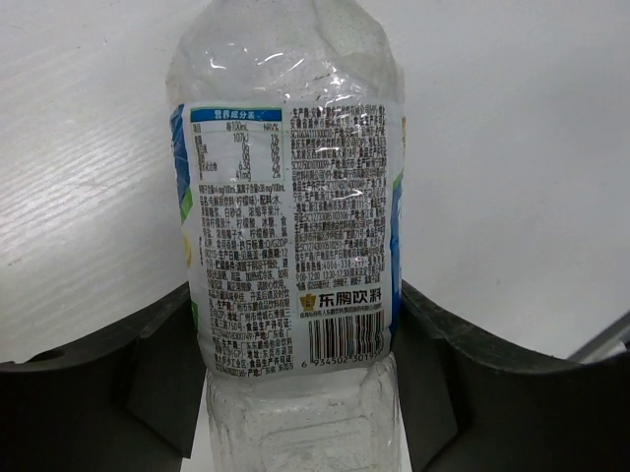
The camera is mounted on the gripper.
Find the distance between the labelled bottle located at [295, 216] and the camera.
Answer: It's about 9.1 cm away.
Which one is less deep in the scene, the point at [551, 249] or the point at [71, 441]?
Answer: The point at [71, 441], it seems.
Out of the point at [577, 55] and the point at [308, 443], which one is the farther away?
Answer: It's the point at [577, 55].
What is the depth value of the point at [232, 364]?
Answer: Its depth is about 9.8 cm.
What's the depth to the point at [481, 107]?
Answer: 20.1 cm.
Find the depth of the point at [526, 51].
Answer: It's roughly 20.4 cm from the lens.
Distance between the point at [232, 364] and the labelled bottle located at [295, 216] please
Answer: 4.1 cm or so.
